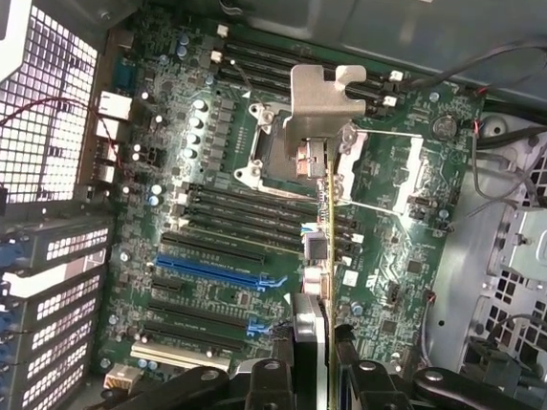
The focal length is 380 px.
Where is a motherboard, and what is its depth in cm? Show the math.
Position in the image: (216, 209)
Opposite edges: (112, 186), (439, 255)
Apparent size = sqrt((439 - 112)**2 + (255 - 186)**2) = 334 px
Real size ~ 29.0 cm
Distance = focal length * real size / apparent size = 380 * 29.0 / 334 = 33.0 cm
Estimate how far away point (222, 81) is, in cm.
31.2
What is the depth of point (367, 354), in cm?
34.1
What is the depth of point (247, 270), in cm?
33.0
